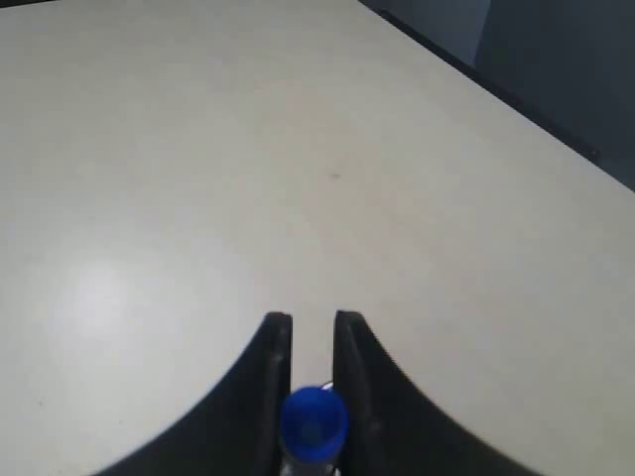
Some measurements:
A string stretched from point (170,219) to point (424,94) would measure 0.27 metres.
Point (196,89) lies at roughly 0.46 metres from the camera.
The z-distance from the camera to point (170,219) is 0.34 metres.
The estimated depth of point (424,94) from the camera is 0.47 metres.
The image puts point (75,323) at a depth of 0.28 metres.
